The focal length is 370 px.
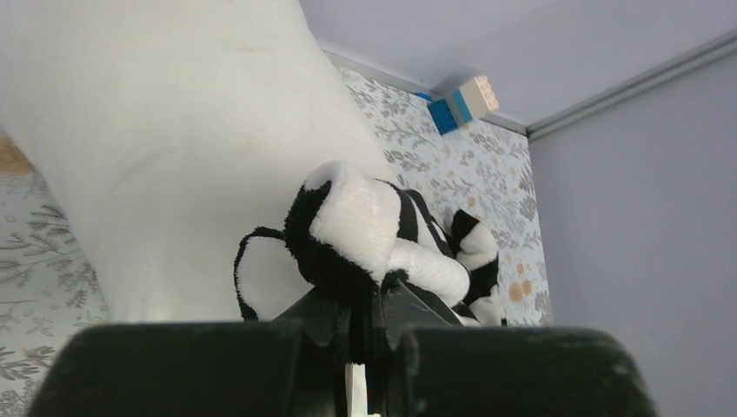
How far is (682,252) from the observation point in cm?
65.0

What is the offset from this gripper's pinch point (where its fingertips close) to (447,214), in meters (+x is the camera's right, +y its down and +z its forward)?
(0.138, -0.016, 0.516)

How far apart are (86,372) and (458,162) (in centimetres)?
71.8

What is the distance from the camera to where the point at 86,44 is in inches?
11.03

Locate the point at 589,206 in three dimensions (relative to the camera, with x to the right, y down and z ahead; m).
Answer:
(0.467, -0.013, 0.790)

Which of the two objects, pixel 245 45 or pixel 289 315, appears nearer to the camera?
pixel 289 315

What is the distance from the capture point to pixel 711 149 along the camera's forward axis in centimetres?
63.0

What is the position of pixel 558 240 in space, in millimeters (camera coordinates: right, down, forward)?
(425, 62, 840)

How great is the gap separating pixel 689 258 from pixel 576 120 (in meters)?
0.353

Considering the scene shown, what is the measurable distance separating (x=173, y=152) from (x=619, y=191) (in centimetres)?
79.5

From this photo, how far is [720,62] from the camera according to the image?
0.631 meters

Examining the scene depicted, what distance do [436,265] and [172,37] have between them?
0.299 meters

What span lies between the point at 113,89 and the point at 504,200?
67.9 centimetres

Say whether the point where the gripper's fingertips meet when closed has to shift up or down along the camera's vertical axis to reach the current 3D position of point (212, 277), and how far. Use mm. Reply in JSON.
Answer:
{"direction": "down", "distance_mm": 32}

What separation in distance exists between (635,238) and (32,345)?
903 millimetres

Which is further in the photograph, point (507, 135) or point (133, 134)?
point (507, 135)

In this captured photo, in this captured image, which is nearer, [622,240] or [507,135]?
[622,240]

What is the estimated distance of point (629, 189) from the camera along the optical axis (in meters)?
0.728

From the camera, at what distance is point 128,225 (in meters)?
0.291

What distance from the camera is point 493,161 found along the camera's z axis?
778 millimetres

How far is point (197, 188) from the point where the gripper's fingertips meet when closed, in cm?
20.5

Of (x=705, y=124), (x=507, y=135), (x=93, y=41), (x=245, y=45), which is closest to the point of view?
(x=93, y=41)

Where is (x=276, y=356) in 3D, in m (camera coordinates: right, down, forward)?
(-0.008, 0.013, 0.032)

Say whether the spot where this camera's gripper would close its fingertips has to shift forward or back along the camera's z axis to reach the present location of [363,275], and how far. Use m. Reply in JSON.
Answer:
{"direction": "back", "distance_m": 0.049}

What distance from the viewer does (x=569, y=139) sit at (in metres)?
0.840

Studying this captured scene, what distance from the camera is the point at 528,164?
849mm

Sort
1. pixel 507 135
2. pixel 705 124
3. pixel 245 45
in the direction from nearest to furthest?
pixel 245 45
pixel 705 124
pixel 507 135
